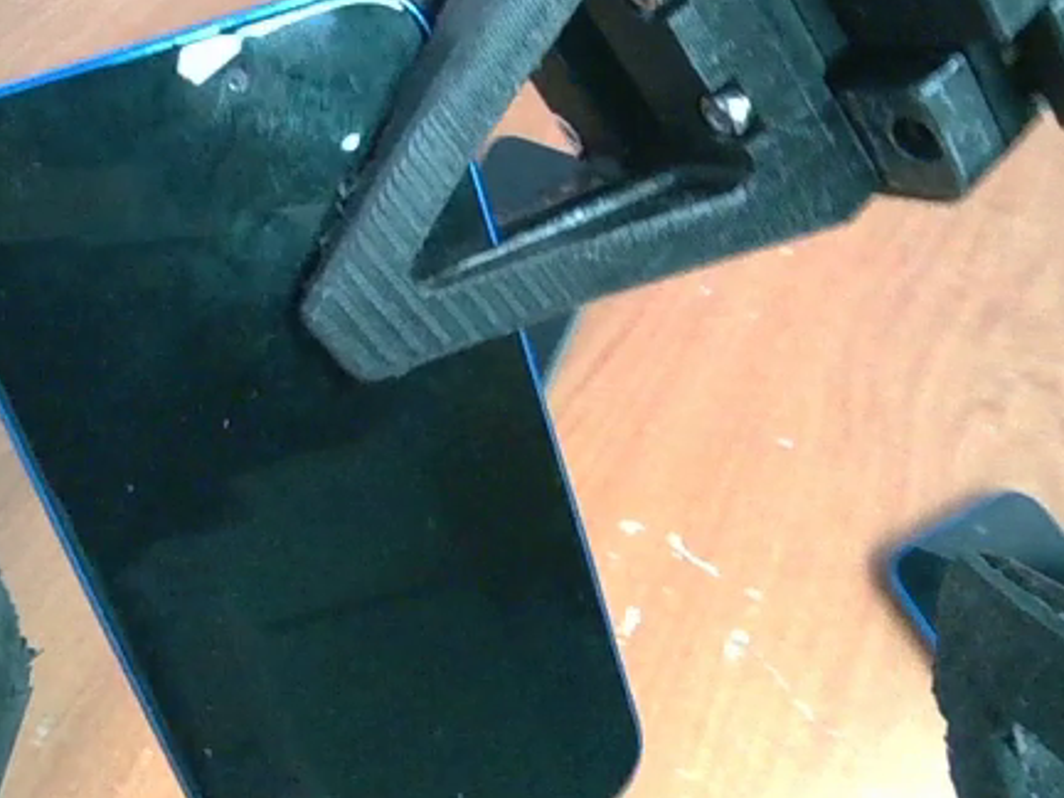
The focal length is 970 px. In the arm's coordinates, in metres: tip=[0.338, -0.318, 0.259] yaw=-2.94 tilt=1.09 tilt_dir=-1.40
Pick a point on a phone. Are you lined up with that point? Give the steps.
Phone: at (333, 567)
Spot straight below the gripper: (448, 759)
Offset right in the image ≈ -0.018 m
Offset up in the image ≈ 0.020 m
Image right, in the arm's axes = (cos(yaw), sin(yaw)) = (cos(-2.94), sin(-2.94)) = (-0.980, -0.200)
Image up, in the arm's axes = (-sin(yaw), cos(yaw)) = (0.200, -0.980)
Move = offset right × image right + offset up × image up = -0.018 × (-0.980, -0.200) + 0.020 × (0.200, -0.980) = (0.022, -0.016) m
Goal = tip + move = (0.338, -0.318) + (0.022, -0.016) = (0.360, -0.334) m
Length of the move = √(0.022² + (-0.016)²) = 0.027 m
Lined up (within 0.02 m)? 0.027 ≥ 0.02, so no
